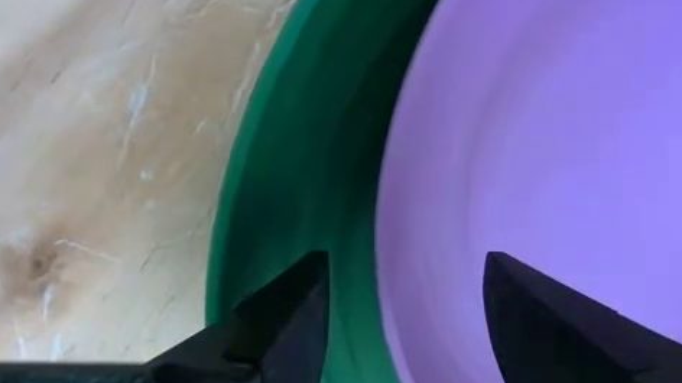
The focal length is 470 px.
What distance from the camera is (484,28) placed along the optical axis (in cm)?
12.3

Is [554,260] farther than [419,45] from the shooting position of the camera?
Yes

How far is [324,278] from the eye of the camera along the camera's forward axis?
3.92 inches

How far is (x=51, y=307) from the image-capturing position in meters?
0.121

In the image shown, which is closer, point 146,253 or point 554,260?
point 146,253

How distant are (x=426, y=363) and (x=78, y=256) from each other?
100 mm

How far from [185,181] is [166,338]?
0.046 metres

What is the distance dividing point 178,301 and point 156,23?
72mm

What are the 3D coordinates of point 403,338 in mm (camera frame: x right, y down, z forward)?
(18, 43, 135)

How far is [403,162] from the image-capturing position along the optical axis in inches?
4.97

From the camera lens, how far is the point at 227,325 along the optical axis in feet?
0.229

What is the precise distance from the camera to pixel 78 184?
0.114 m

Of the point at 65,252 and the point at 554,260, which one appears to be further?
the point at 554,260

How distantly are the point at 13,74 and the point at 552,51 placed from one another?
13.6 cm

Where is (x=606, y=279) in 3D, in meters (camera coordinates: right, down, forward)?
(0.089, 0.029, 0.154)

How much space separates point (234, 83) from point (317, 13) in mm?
27

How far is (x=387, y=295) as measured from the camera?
131mm

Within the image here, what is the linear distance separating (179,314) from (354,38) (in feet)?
0.291

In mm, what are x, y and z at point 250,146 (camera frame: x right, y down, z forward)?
(-23, -11, 119)

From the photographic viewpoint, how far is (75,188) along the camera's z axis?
0.376 feet

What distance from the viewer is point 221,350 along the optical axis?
0.063 meters
